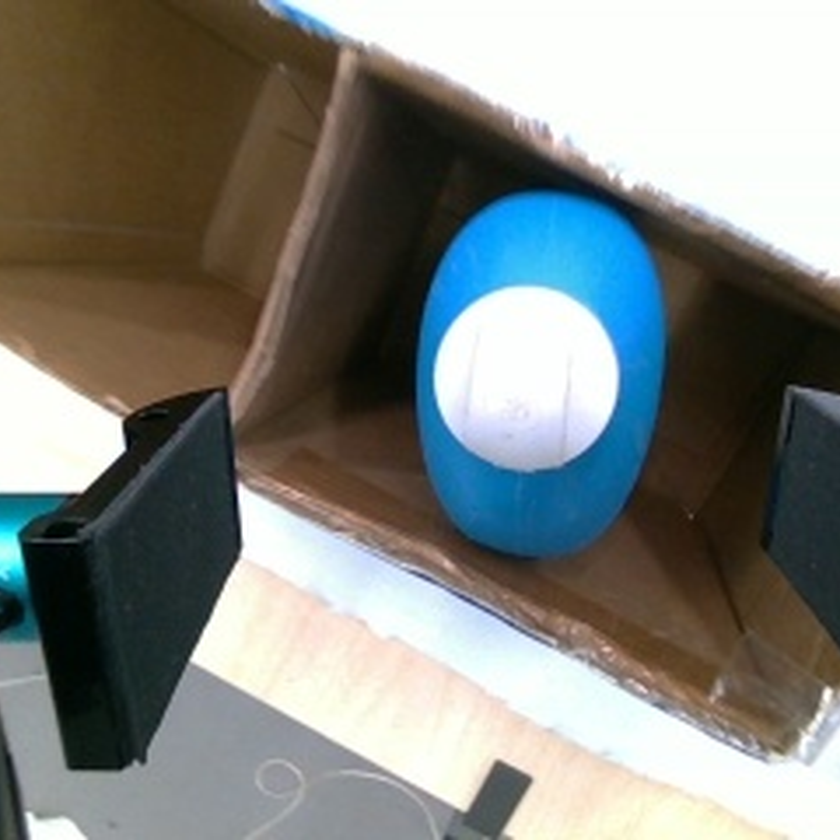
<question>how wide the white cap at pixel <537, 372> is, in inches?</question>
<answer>Approximately 1.3 in</answer>
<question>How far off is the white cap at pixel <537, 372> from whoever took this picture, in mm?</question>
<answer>Approximately 130 mm</answer>
